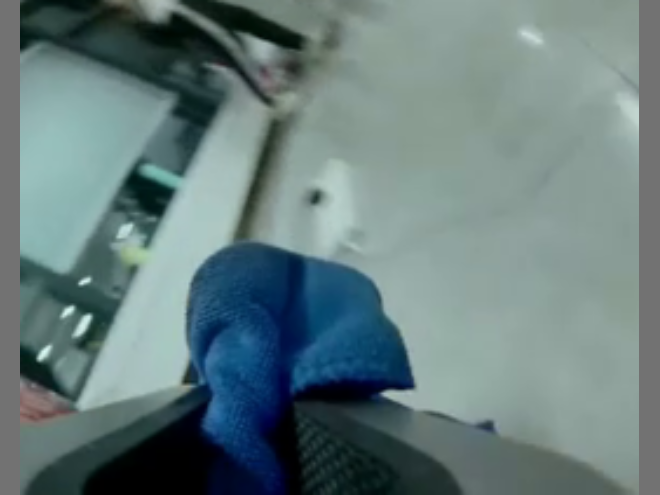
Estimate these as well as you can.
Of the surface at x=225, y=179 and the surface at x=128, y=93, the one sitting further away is the surface at x=128, y=93.
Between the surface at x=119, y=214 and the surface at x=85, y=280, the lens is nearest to the surface at x=85, y=280.
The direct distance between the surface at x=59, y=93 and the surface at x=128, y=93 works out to 0.5 metres.
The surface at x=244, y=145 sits 1.7 metres from the camera.
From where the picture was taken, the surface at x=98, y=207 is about 1.4 metres away.
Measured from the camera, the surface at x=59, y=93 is 1.5 metres away.
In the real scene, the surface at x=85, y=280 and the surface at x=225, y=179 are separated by 0.8 metres, point to point.
